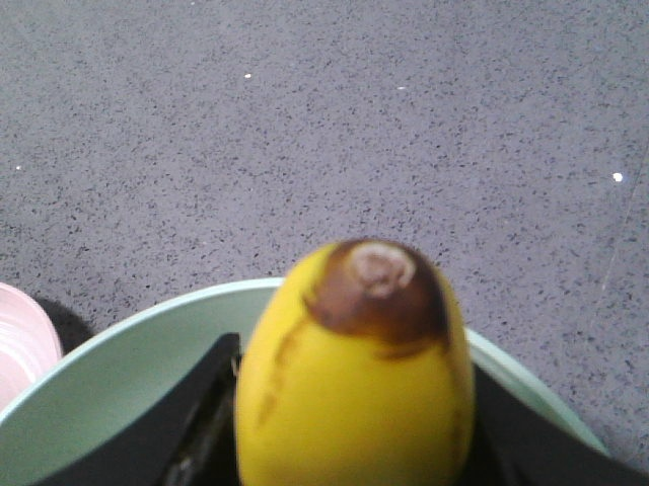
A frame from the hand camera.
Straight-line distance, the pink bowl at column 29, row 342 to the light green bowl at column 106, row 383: 13.3cm.
